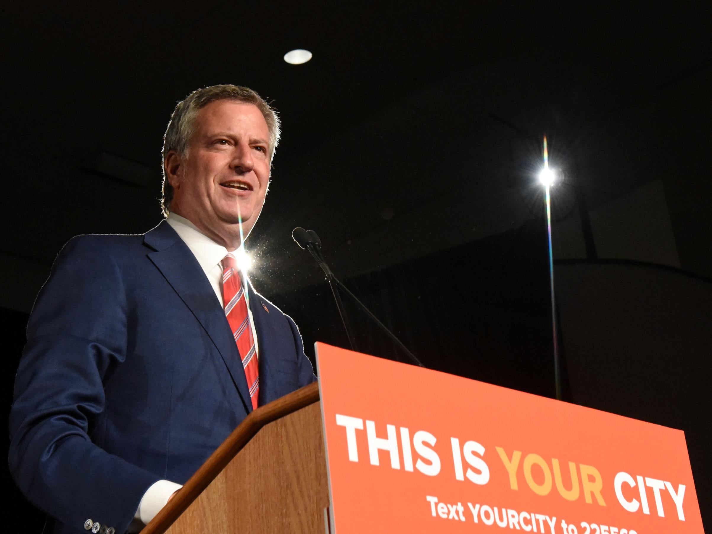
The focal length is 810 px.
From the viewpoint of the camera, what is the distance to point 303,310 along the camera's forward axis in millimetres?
2629

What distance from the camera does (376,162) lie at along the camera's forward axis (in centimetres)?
312

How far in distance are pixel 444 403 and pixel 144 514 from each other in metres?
0.47

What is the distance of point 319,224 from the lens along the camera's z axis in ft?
9.45

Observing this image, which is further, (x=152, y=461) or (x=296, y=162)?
(x=296, y=162)

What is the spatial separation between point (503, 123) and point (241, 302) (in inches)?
83.1

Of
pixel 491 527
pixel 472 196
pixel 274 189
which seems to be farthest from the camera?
pixel 472 196

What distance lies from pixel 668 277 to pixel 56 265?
258 cm

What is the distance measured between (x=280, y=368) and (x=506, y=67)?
2.17m

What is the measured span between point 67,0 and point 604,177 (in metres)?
2.20

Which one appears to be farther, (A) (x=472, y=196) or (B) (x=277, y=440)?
(A) (x=472, y=196)

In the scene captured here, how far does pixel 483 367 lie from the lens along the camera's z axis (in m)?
3.15

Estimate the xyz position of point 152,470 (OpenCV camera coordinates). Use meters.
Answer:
(-0.33, 0.33, 1.32)

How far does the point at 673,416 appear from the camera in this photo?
10.3 ft

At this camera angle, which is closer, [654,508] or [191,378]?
[654,508]

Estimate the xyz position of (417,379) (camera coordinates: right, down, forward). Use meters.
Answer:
(0.06, 0.11, 0.82)

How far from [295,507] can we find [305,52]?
2.42 m

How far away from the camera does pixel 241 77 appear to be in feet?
9.58

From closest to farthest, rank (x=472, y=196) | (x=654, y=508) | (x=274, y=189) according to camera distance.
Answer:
1. (x=654, y=508)
2. (x=274, y=189)
3. (x=472, y=196)

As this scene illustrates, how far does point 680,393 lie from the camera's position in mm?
3156

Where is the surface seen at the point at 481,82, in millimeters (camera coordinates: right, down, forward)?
(515, -761, 3318)

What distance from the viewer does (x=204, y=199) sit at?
1.78 meters

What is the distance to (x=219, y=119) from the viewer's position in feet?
6.08
